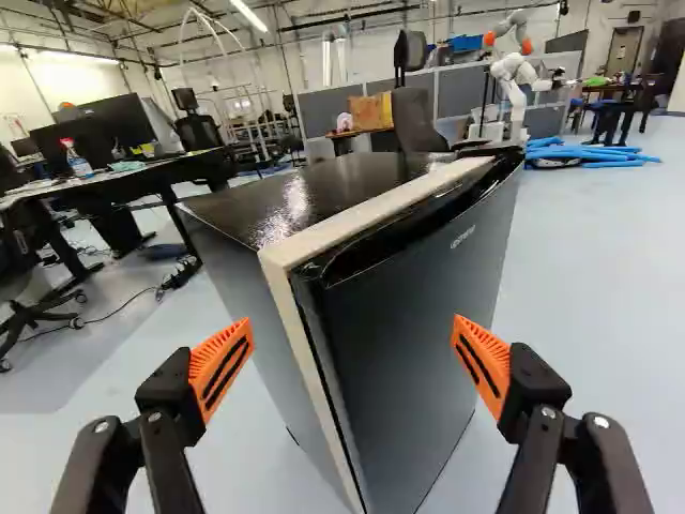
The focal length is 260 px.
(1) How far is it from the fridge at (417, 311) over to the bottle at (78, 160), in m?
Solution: About 2.32 metres.
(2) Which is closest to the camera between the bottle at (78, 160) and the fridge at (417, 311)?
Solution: The fridge.
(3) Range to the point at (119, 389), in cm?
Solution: About 110 centimetres.
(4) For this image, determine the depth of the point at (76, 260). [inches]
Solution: About 84 inches.
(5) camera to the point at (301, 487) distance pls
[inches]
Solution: About 28 inches.
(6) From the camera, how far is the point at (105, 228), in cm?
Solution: About 256 centimetres.
